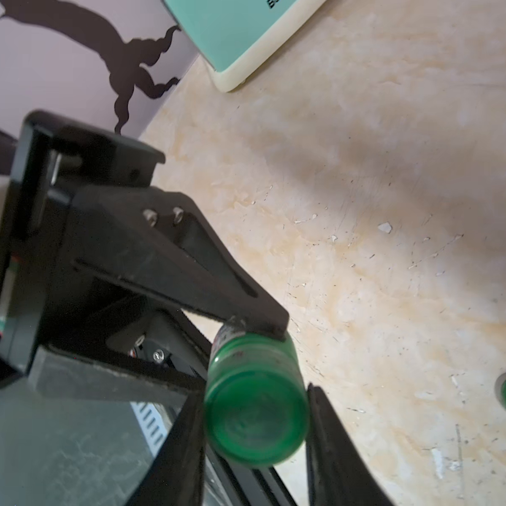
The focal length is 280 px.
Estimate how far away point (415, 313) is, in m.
0.28
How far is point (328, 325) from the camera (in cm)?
31.6
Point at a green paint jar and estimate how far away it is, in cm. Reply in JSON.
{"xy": [257, 408], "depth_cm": 8.6}
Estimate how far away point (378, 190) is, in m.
0.32
